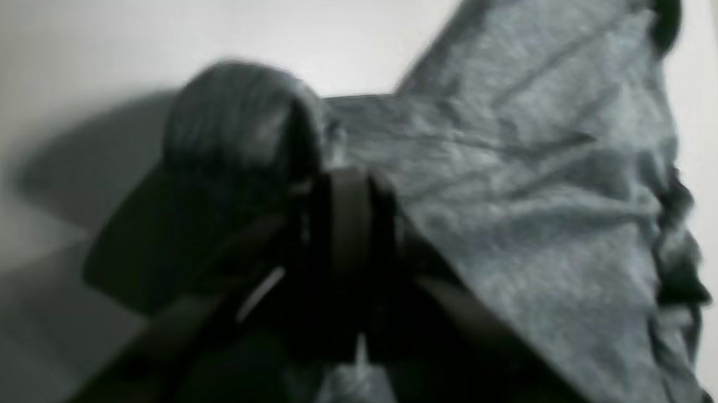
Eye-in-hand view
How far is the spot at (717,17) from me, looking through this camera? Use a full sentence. The distance from the camera to the spot at (717,17) comes out to 53.4cm.
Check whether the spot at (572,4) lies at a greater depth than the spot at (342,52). Yes
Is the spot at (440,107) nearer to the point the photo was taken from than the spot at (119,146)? No
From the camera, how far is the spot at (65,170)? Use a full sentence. Seen from the camera, the spot at (65,170) lies at a depth of 12.1cm.
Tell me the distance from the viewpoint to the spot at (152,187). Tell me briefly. The depth of the spot at (152,187) is 13.2cm.
